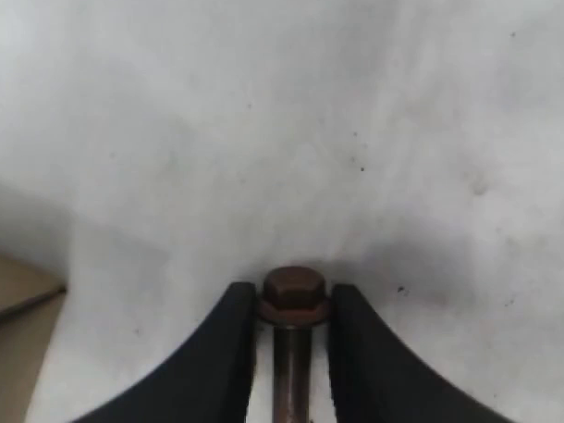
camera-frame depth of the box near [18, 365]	11 cm
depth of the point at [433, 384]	7 cm
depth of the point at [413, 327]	13 cm
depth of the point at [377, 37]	11 cm
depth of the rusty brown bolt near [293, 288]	12 cm
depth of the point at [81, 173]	12 cm
